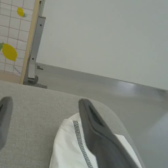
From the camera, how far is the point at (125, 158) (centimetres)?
7 cm from the camera.
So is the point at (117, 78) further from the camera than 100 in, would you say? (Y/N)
N
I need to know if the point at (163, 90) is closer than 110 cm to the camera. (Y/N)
N
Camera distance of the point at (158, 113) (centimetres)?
125 cm or so.
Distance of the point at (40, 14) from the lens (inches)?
The point at (40, 14) sits about 35 in away.
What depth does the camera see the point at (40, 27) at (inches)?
The point at (40, 27) sits about 36 in away.
